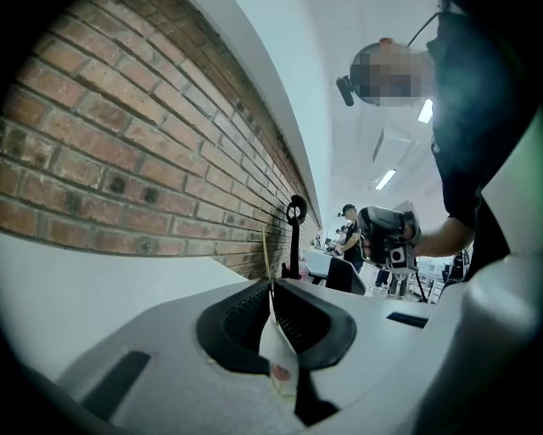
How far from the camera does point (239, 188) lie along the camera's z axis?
19.14 inches

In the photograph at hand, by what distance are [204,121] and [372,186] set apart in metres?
4.664

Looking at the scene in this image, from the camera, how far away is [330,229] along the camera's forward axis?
15.946ft

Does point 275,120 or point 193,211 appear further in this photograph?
point 275,120

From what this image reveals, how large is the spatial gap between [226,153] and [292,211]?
62.9 centimetres

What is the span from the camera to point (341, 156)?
2.796 meters

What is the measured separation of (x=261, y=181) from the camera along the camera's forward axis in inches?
24.31

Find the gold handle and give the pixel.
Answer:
[265,256]

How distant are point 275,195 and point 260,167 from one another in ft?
0.764

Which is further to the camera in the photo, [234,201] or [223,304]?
[234,201]

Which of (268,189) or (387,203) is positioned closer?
(268,189)

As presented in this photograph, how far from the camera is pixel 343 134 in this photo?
2133mm

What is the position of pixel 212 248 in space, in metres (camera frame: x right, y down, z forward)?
(-0.202, 0.114, 0.416)

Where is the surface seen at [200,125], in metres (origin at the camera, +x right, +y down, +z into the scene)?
(-0.193, -0.251, 0.284)

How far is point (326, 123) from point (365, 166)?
2212 mm

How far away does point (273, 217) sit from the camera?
32.12 inches

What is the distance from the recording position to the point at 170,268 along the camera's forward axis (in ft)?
0.824

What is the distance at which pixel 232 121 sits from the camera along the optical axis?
0.373m
